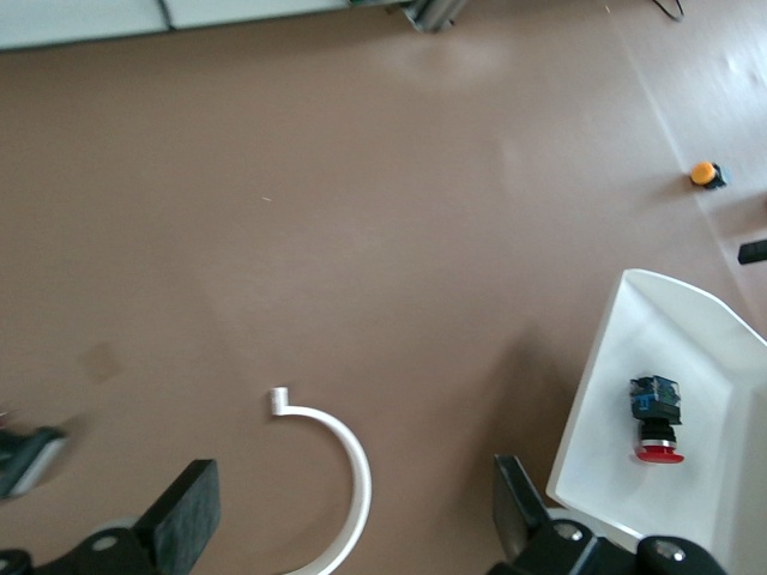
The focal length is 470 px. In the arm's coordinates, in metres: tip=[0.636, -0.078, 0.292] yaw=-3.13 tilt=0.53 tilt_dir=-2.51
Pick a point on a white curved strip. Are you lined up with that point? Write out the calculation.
White curved strip: pixel (342, 544)
Spot straight below the gripper: (237, 422)
Gap right in the image ≈ 0.098 m
Gap up in the image ≈ -0.113 m
Image right, in the arm's axes = (cos(yaw), sin(yaw)) = (cos(-3.13), sin(-3.13)) = (-1.000, -0.012)
Image up, in the arm's axes = (-sin(yaw), cos(yaw)) = (0.012, -1.000)
Move = gap right × image right + gap up × image up = 0.098 × (-1.000, -0.012) + (-0.113) × (0.012, -1.000) = (-0.099, 0.112) m
Target = tip + move = (0.636, -0.078) + (-0.099, 0.112) = (0.537, 0.034) m
Distance to move = √((-0.099)² + 0.112²) = 0.149 m
Lined up (within 0.02 m)? 0.149 ≥ 0.02, so no
